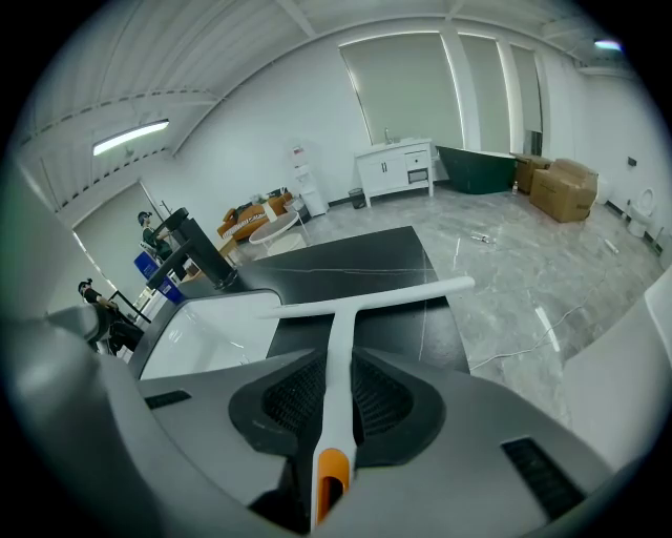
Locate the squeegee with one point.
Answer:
[341,315]

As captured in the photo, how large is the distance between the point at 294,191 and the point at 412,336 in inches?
130.57

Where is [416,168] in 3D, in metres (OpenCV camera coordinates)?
(1.052, -1.401, 1.825)

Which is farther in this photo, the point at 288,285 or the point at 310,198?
the point at 310,198

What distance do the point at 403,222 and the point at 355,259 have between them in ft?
5.80

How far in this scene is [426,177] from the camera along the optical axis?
1.88m

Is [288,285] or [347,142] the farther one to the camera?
[347,142]

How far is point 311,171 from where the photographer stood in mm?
2562

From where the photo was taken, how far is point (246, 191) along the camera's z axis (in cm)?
293.2

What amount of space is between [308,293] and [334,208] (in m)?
2.86

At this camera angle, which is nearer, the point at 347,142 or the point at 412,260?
the point at 412,260

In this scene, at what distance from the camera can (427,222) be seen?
160.5 centimetres

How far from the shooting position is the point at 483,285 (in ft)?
2.88

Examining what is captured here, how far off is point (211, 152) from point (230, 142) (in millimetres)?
579

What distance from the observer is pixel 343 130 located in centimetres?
203.8

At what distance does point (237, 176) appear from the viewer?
2.69 metres

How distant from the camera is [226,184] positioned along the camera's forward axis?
2818 millimetres

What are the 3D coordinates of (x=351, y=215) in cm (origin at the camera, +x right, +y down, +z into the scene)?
(18.3, -83.9, 232.9)
